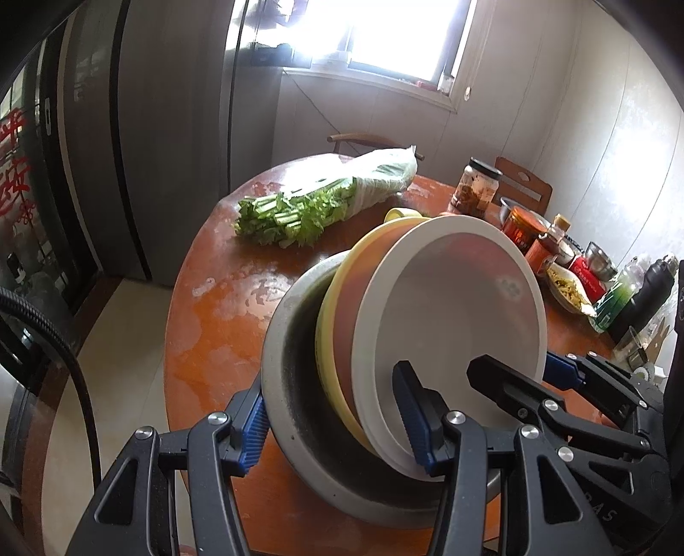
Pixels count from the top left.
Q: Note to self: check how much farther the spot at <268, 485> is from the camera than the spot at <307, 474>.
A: 3.1 in
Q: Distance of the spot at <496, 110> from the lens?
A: 37.4 in
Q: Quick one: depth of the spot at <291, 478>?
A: 6.4 in
